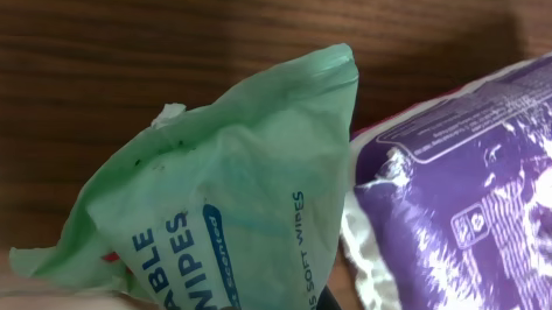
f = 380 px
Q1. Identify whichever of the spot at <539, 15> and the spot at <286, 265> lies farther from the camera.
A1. The spot at <539, 15>.

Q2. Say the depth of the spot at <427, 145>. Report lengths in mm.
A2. 109 mm.

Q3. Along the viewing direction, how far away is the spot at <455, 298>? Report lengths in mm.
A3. 112 mm.

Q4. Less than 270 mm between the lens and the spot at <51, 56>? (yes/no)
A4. Yes.

